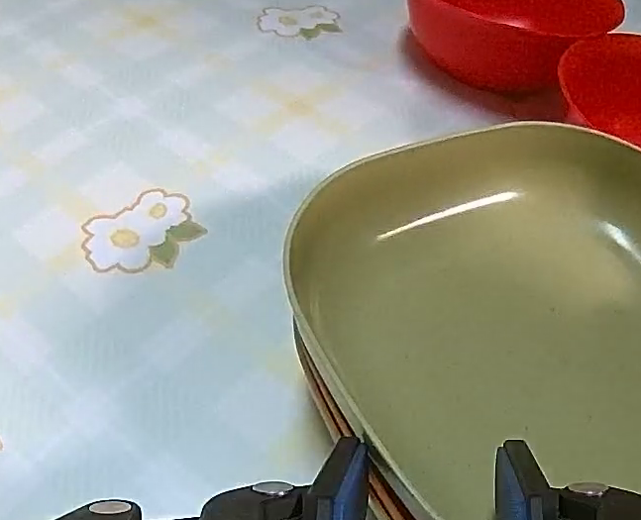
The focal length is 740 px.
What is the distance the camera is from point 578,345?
8.18 inches

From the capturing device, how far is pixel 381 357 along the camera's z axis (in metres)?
0.20

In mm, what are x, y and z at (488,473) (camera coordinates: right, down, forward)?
(41, 53, 175)

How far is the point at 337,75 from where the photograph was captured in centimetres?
35.7

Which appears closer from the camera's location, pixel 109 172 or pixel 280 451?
pixel 280 451

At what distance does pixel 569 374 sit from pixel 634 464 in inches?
1.29

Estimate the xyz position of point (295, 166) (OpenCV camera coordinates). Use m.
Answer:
(-0.011, -0.039, 0.308)

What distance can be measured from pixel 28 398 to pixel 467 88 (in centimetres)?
25.2

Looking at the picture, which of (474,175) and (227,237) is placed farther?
(227,237)

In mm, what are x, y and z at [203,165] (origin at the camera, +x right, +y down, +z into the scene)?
(-49, -39, 304)

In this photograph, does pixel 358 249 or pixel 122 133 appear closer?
pixel 358 249

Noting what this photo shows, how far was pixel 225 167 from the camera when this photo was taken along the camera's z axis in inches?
11.96

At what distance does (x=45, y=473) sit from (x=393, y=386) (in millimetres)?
109

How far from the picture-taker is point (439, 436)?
18.3cm

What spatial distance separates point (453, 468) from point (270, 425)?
7.0cm

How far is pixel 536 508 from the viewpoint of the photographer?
109mm

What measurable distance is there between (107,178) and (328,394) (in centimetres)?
16.1

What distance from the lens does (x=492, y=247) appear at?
0.23 metres

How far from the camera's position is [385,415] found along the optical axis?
18.6cm

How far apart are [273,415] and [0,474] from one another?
0.09 metres

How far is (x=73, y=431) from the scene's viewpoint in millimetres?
218

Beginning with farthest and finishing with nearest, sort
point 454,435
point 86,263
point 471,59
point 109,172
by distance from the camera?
1. point 471,59
2. point 109,172
3. point 86,263
4. point 454,435

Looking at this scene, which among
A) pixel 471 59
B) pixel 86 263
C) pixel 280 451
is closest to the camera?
pixel 280 451
